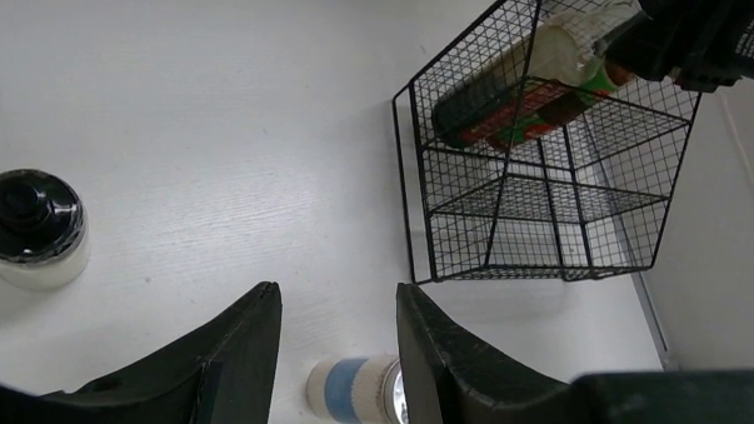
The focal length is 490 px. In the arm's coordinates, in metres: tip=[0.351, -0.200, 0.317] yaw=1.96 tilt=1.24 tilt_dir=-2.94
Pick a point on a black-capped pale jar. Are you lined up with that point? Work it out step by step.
Black-capped pale jar: at (26, 225)
Where the gripper would land, going straight down: (183, 357)
Gap right in the picture: about -0.109 m
Gap up in the picture: about 0.062 m
Picture right, in the arm's axes = (cos(yaw), sin(yaw)) = (cos(1.96), sin(1.96)) = (-0.379, 0.925)
Picture up, in the arm's axes = (-sin(yaw), cos(yaw)) = (-0.925, -0.379)
Move = gap right * picture right + gap up * picture up = -0.109 * (-0.379, 0.925) + 0.062 * (-0.925, -0.379) = (-0.016, -0.124) m
New position = tip + move = (0.351, -0.200) + (-0.016, -0.124) = (0.335, -0.324) m
Distance to move = sqrt((-0.016)^2 + (-0.124)^2) = 0.125 m
Lined up (within 0.02 m)? 0.125 >= 0.02, so no
